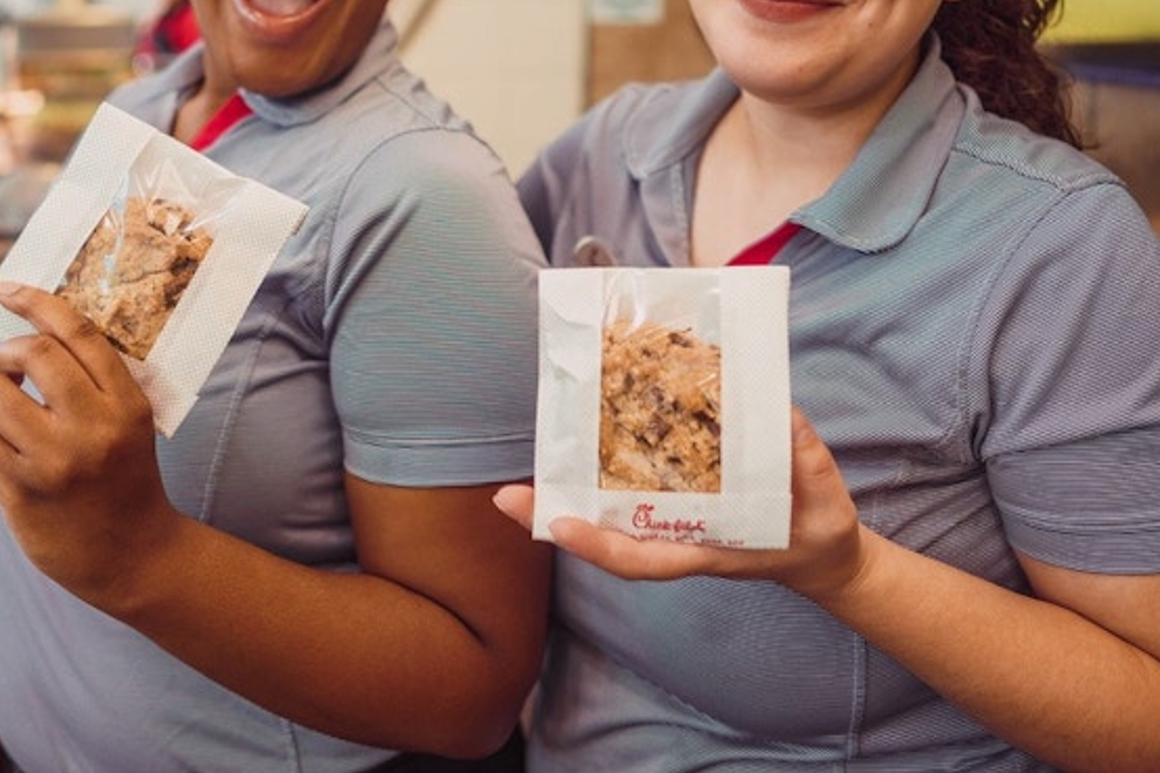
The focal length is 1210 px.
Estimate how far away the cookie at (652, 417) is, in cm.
72.3
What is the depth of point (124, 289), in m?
0.783
